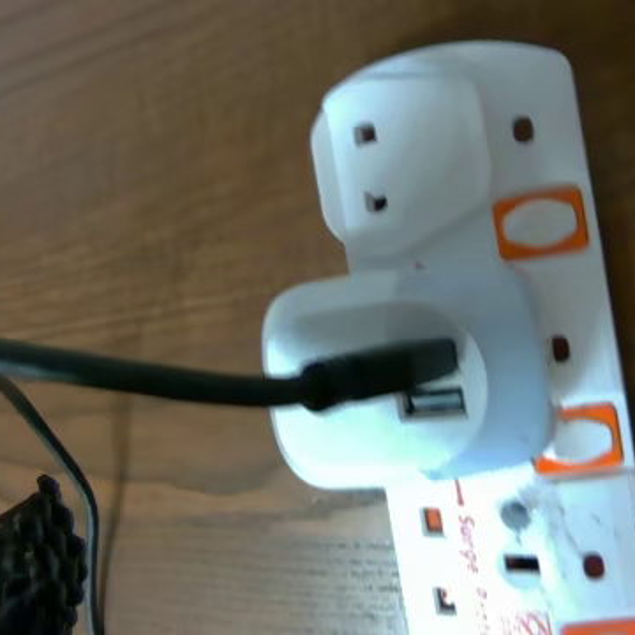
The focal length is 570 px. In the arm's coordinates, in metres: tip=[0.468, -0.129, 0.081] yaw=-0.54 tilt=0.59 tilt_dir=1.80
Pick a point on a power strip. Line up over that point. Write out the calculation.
Power strip: at (519, 549)
Going straight down, the gripper lands at: (408, 469)
Offset right in the picture: about 0.019 m
Offset up in the picture: about -0.028 m
Picture right, in the arm's axes = (cos(yaw), sin(yaw)) = (cos(-0.54), sin(-0.54)) = (0.858, -0.514)
Picture up, in the arm's axes = (-sin(yaw), cos(yaw)) = (0.514, 0.858)
Move = offset right * picture right + offset up * picture up = 0.019 * (0.858, -0.514) + (-0.028) * (0.514, 0.858) = (0.002, -0.034) m
New position = tip + move = (0.468, -0.129) + (0.002, -0.034) = (0.470, -0.163) m
Distance to move = sqrt(0.002^2 + (-0.034)^2) = 0.034 m
Lined up before the move (within 0.02 m)? 0.034 >= 0.02, so no
